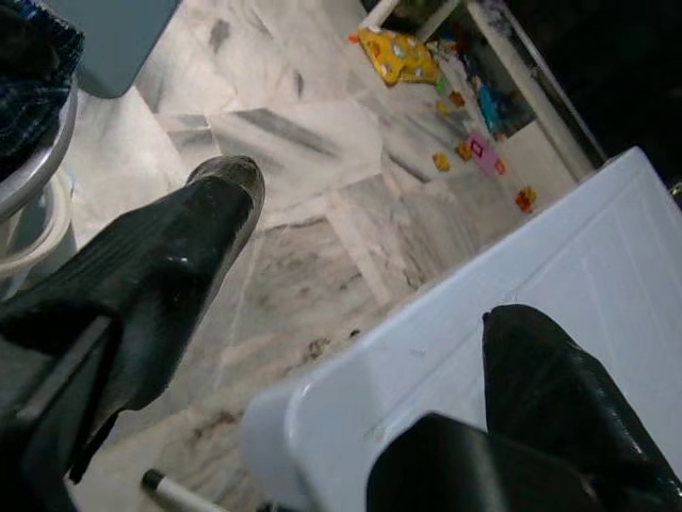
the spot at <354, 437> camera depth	15.7cm
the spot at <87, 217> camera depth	82.3cm
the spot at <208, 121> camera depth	106.8cm
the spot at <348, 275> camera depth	115.5cm
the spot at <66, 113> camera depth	31.2cm
